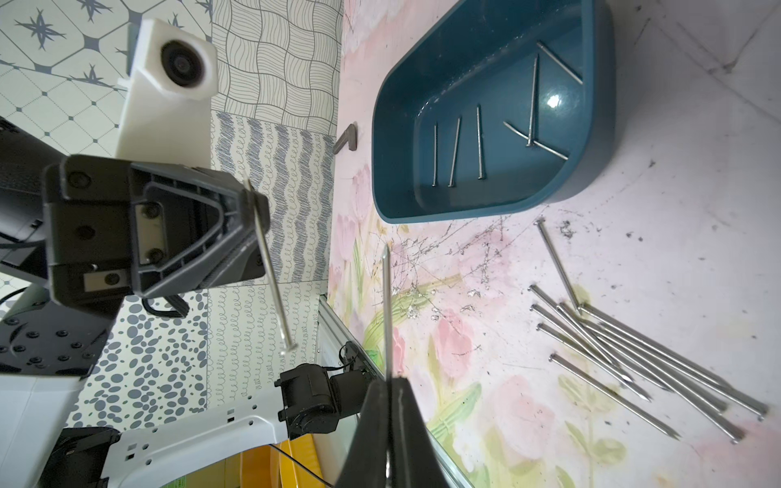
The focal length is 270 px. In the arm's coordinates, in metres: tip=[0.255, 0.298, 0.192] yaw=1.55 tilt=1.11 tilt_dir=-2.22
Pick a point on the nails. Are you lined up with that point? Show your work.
Nails: pixel (612, 346)
Spot straight below the gripper: (611, 333)
Gap right in the image ≈ 0.000 m
Gap up in the image ≈ -0.008 m
Image right, in the arm's axes = (cos(yaw), sin(yaw)) = (cos(1.55), sin(1.55)) = (0.021, 1.000)
Image up, in the arm's axes = (-sin(yaw), cos(yaw)) = (-1.000, 0.021)
Move = gap right * image right + gap up * image up = 0.000 * (0.021, 1.000) + (-0.008) * (-1.000, 0.021) = (0.008, 0.000) m
Goal = tip + move = (0.255, 0.298) + (0.008, 0.000) = (0.263, 0.298) m
Length of the move = sqrt(0.008^2 + 0.000^2) = 0.008 m
Lined up (within 0.02 m)? 0.008 < 0.02, so yes
